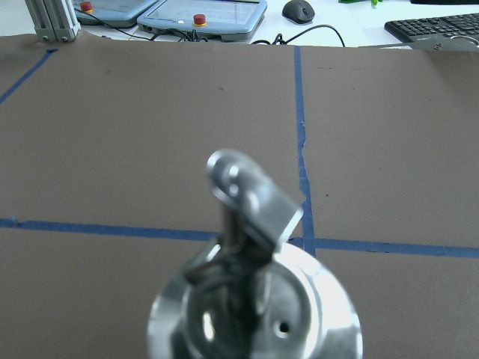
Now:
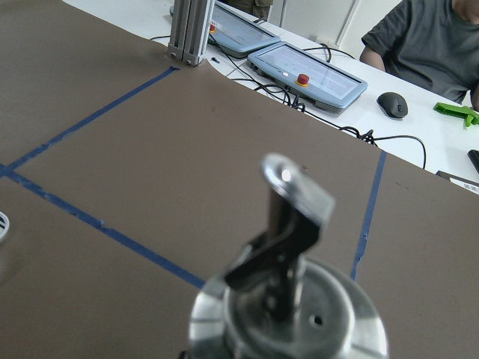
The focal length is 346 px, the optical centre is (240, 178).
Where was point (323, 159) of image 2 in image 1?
[238, 74]
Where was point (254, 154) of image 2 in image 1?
[164, 96]
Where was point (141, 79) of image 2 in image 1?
[18, 73]
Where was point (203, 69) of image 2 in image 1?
[84, 39]
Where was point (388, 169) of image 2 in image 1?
[306, 59]
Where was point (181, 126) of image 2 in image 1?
[76, 99]
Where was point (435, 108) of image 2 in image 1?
[340, 1]
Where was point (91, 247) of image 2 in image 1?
[9, 247]
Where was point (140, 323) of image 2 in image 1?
[88, 294]
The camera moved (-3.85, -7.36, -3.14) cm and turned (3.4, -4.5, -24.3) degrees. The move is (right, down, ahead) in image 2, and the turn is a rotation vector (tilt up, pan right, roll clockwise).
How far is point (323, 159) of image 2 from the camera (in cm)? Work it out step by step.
Match in image 1: (238, 74)
Lens distortion: small
Corrected for the turn = (238, 74) rotated by (-3.4, 4.5, 24.3) degrees = (303, 109)
Shift in y = 109 − 159 = -50 px
Pixels from centre = 109 − 178 = -69 px
Depth = (focal length × move down − pixels from centre × move ahead) / shift = (346 × (-7.36) − (-69) × (-3.14)) / (-50) = (-2546.56 − 216.66) / (-50) = -2763.22 / (-50) = 55.3 cm
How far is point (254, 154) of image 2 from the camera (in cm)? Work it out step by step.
Match in image 1: (164, 96)
Lens distortion: small
Corrected for the turn = (164, 96) rotated by (-3.4, 4.5, 24.3) degrees = (227, 100)
Shift in y = 100 − 154 = -54 px
Pixels from centre = 100 − 178 = -78 px
Depth = (focal length × move down − pixels from centre × move ahead) / shift = (346 × (-7.36) − (-78) × (-3.14)) / (-54) = (-2546.56 − 244.92) / (-54) = -2791.48 / (-54) = 51.7 cm
